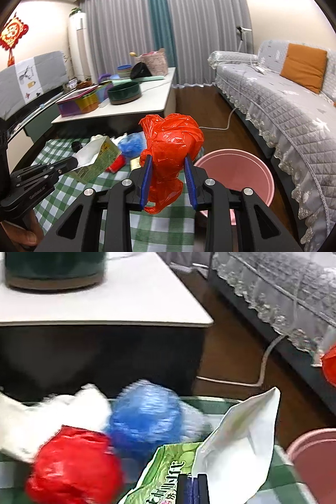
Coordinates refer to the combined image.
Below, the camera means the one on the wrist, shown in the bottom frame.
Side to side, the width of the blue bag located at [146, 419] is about 60 millimetres.
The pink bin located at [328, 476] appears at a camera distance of 508 millimetres.
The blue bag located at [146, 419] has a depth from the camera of 286 millimetres.
